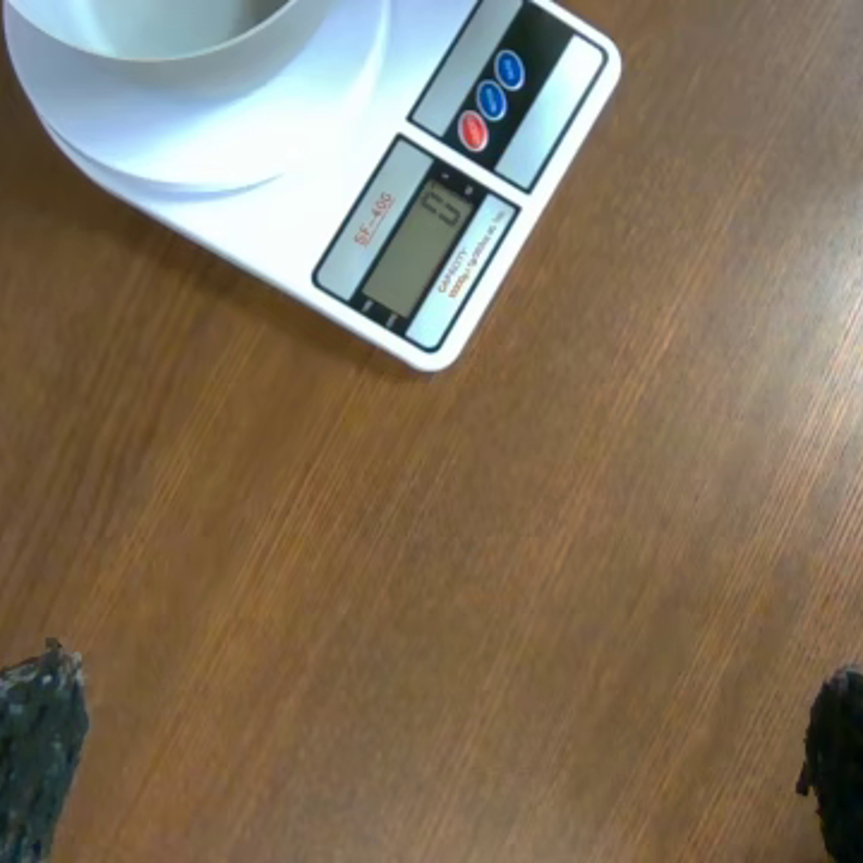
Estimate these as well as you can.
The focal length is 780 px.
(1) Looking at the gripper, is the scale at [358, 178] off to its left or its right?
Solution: left
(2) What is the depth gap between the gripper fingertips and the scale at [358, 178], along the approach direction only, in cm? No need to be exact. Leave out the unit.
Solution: 24
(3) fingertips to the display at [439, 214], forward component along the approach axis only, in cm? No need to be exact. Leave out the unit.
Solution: 24
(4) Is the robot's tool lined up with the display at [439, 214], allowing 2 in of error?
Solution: yes
